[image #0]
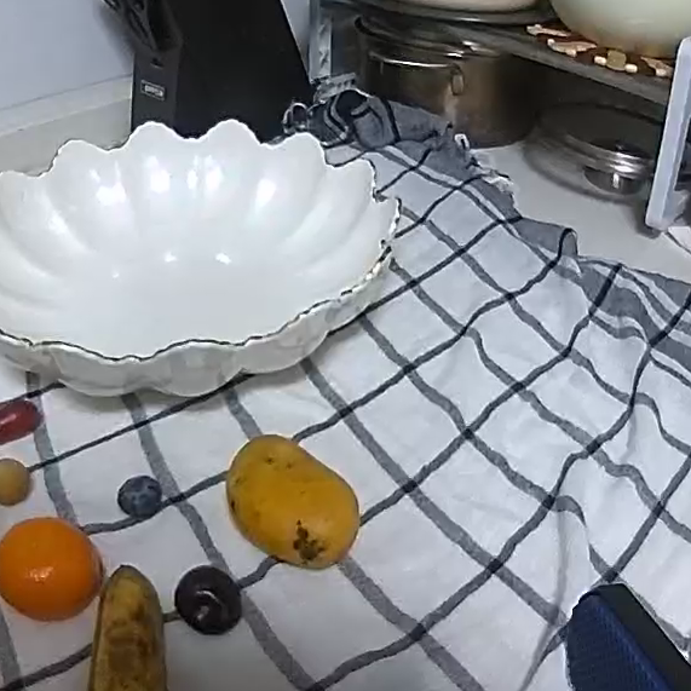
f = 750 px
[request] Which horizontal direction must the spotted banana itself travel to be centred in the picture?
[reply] right
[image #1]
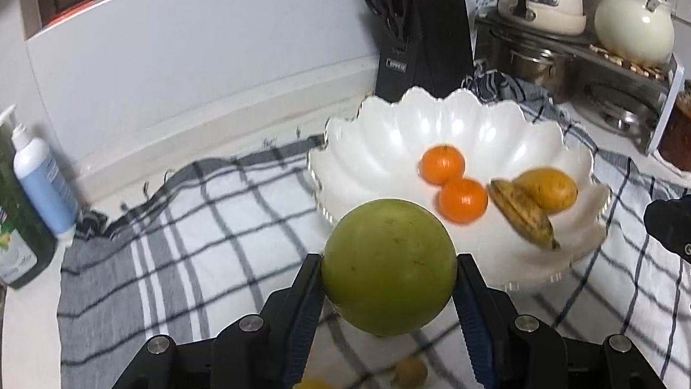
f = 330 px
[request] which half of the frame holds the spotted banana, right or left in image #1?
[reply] right
